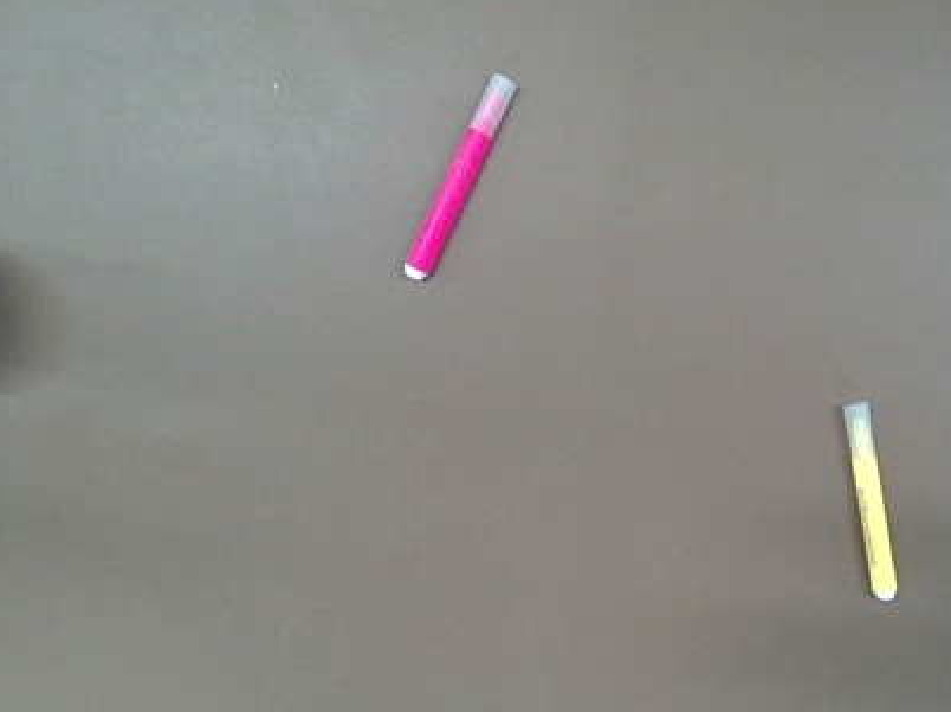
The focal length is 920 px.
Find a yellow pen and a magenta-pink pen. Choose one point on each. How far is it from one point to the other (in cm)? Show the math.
Yellow pen: pixel (857, 415), depth ≈ 58.9 cm
Magenta-pink pen: pixel (467, 162), depth ≈ 56.2 cm
Offset in the image plane ≈ 29.2 cm
Depth offset = 58.9 - 56.2 = 2.7 cm
Straight-line distance = sqrt(offset in the image plane^2 + depth offset^2) = sqrt(29.2^2 + 2.7^2) = 29.3 cm
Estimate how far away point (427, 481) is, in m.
0.605
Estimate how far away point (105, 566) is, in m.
0.619
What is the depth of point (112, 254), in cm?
58.3
